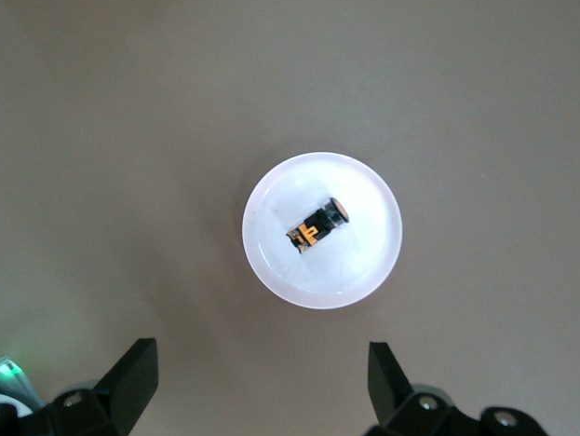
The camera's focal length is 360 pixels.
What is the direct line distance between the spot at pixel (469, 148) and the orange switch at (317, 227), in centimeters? Around 19.7 centimeters.
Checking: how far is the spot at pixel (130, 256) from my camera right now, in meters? Around 0.469 meters.
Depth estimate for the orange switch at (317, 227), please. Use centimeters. Around 39.9 centimeters.
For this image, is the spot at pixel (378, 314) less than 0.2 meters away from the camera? No.
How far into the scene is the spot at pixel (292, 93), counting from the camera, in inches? Around 16.6 inches.
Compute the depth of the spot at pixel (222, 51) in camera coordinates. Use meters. Around 0.425 meters.
